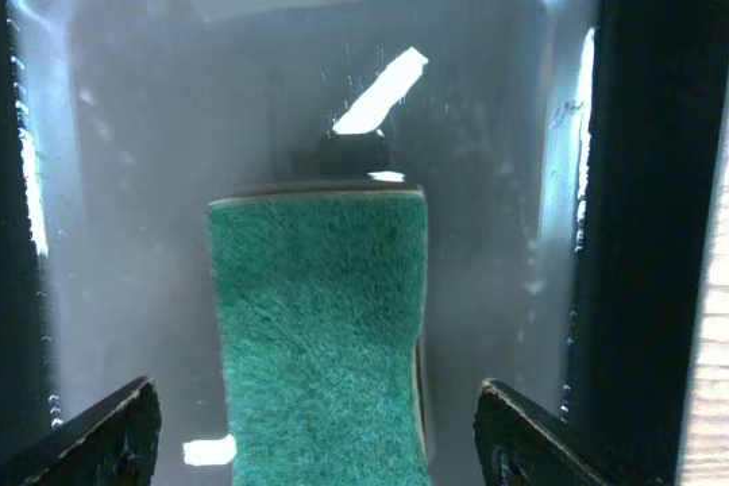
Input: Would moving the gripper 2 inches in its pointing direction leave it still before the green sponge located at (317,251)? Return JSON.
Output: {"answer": false}
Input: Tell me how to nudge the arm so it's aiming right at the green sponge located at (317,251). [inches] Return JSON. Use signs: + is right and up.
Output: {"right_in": 0.0, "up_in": 0.9}
